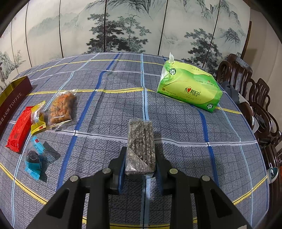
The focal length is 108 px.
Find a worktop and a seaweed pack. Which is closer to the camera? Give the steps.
Worktop: at (176, 123), depth ≈ 17.0 cm
Seaweed pack: at (141, 141), depth ≈ 10.5 cm
Comparison: 10.5 < 17.0
Answer: seaweed pack
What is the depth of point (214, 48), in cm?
69.7
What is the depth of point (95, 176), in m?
0.069
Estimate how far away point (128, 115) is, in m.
0.167
